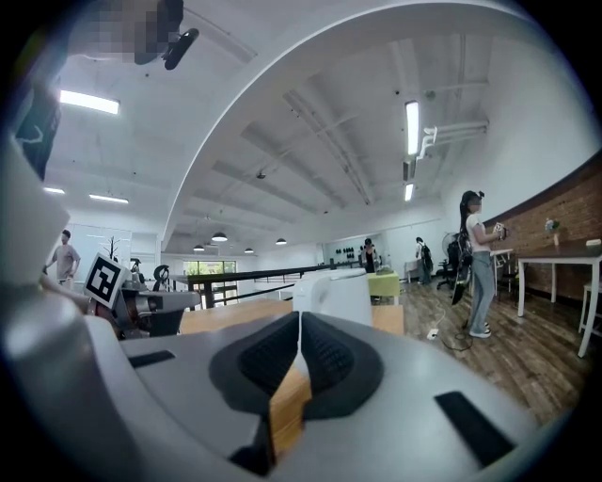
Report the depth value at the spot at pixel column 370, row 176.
423.4 centimeters
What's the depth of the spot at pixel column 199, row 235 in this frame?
703.7 centimeters
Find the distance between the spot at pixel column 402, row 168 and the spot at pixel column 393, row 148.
109.8 centimeters
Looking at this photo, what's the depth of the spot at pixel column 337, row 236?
678.2 centimeters
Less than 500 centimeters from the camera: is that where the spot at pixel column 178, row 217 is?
yes
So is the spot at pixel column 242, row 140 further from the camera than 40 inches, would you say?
yes
